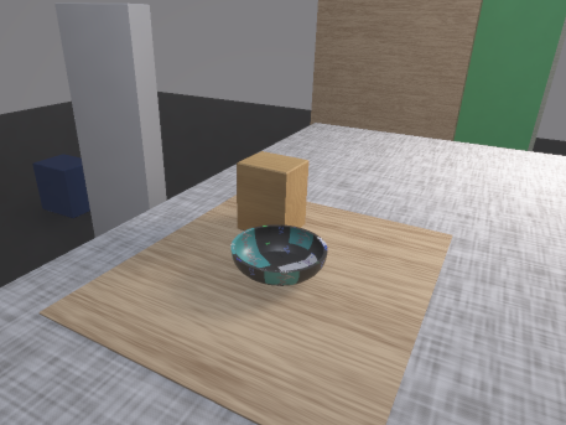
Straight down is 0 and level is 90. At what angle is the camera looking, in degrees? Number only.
65
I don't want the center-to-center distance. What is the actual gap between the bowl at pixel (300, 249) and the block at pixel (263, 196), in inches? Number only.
0.3
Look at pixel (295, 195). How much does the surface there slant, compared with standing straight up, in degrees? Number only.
0
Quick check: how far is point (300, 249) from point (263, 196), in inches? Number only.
2.9
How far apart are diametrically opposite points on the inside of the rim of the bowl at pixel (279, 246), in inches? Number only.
3.5
